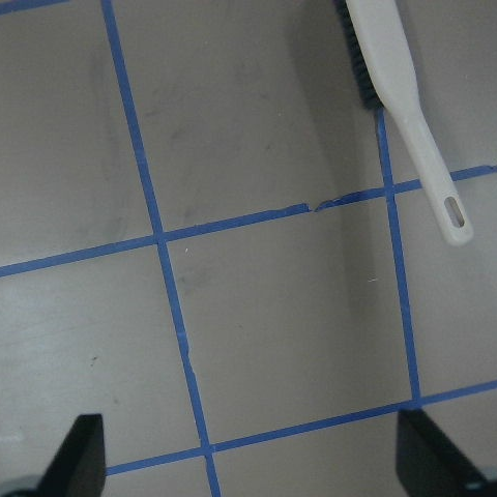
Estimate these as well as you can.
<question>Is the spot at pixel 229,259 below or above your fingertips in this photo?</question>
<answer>Above.</answer>
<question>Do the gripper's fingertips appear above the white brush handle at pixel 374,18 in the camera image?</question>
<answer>No.</answer>
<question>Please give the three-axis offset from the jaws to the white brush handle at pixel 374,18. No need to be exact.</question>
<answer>Right by 12cm, up by 23cm, forward by 27cm.</answer>
